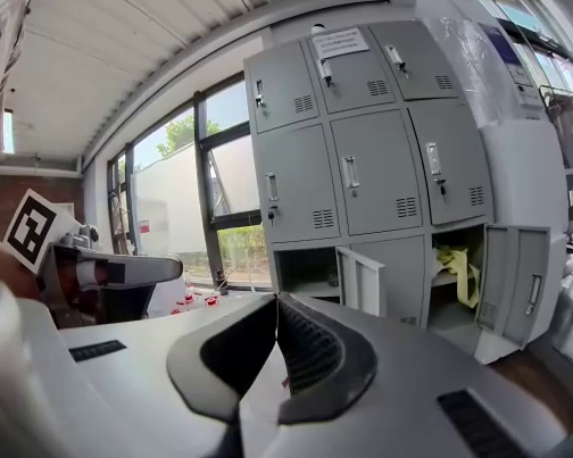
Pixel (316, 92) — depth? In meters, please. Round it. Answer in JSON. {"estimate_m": 0.53}
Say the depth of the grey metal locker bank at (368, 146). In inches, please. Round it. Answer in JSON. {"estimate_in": 20}
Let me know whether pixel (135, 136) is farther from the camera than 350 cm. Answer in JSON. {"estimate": false}
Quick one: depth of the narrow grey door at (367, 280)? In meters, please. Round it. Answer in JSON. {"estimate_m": 0.42}
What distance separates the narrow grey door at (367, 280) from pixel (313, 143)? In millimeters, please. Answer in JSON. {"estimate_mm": 477}
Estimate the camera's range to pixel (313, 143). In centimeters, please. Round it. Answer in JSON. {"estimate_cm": 57}
